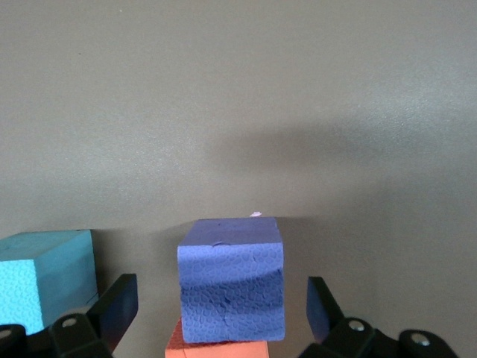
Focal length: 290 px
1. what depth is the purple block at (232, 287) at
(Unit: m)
Around 0.162 metres.
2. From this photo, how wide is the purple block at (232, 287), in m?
I'd put it at 0.058 metres.
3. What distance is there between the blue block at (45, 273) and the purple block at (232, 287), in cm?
Straight line: 11.2 centimetres.
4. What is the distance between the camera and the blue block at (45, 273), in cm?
Close to 17.0 centimetres.
